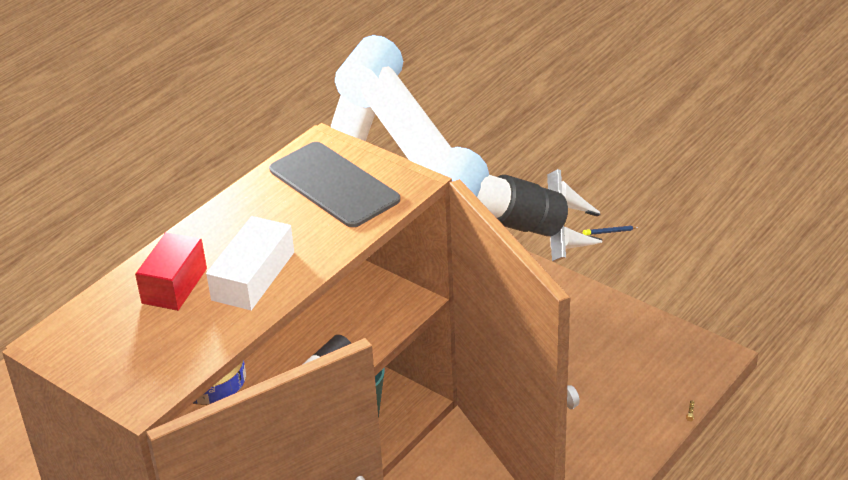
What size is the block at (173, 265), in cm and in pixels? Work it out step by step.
Real size ≈ 8.4 cm
Edges: (148, 304), (193, 237)
Size in pixels = √((193 − 148)² + (304 − 237)²) = 81 px
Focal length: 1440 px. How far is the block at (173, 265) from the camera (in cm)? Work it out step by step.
Depth = focal length × real size / size in pixels = 1440 × 8.4 / 81 = 149.3 cm
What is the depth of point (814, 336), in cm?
302.0
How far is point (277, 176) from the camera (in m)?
1.67
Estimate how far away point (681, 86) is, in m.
3.78
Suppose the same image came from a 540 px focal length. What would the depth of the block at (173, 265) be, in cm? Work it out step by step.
Depth = focal length × real size / size in pixels = 540 × 8.4 / 81 = 56.0 cm
